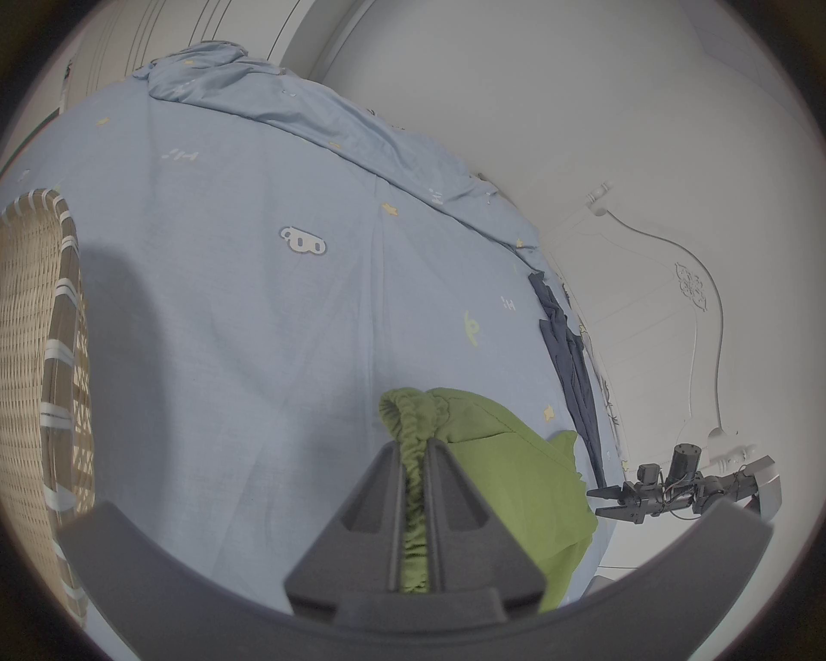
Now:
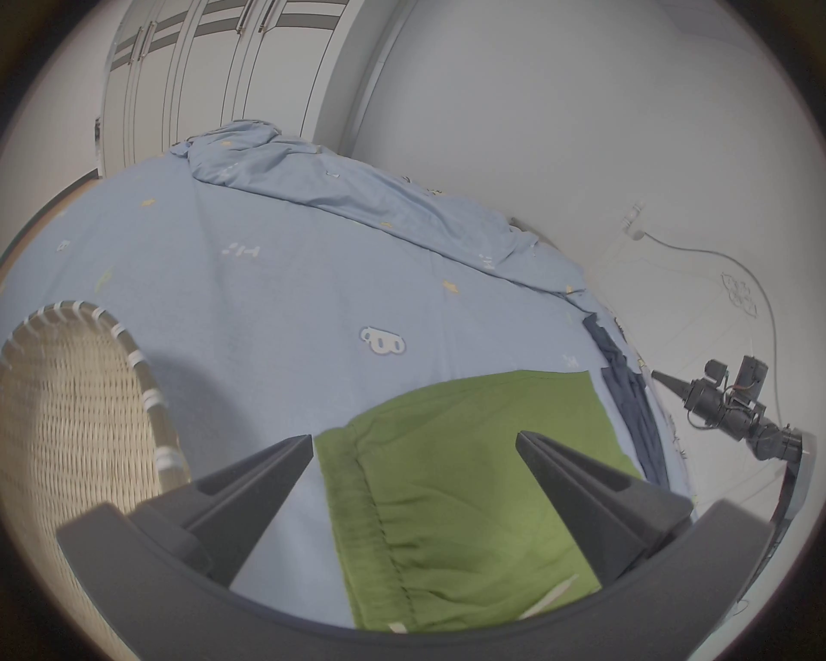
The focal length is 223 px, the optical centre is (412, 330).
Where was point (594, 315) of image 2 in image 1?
[541, 274]
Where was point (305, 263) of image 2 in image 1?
[239, 167]
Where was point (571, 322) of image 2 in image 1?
[516, 273]
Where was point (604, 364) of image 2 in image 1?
[543, 317]
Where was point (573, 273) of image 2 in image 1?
[527, 231]
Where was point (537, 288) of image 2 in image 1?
[486, 235]
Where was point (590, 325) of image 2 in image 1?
[536, 281]
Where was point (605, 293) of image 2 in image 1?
[558, 261]
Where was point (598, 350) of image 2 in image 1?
[538, 303]
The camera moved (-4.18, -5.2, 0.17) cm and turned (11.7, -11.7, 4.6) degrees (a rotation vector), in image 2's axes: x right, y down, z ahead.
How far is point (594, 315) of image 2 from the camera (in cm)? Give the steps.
Match in image 1: (541, 274)
Lens distortion: too large to triangulate
Depth: about 66.2 cm
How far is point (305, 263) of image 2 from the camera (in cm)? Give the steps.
Match in image 1: (239, 167)
Lens distortion: too large to triangulate
Depth: about 27.3 cm
